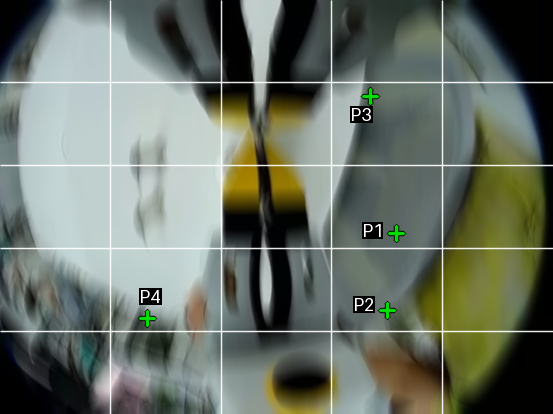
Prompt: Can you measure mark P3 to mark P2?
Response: Straight-line distance, mark P3 to mark P2: 13.1 inches.

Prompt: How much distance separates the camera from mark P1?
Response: The distance from the camera to mark P1 is 8.0 inches.

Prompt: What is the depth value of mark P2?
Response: The camera sees mark P2 at a depth of 7.3 inches.

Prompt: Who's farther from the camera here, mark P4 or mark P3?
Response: Of mark P4 and mark P3, the one with the larger depth is mark P4.

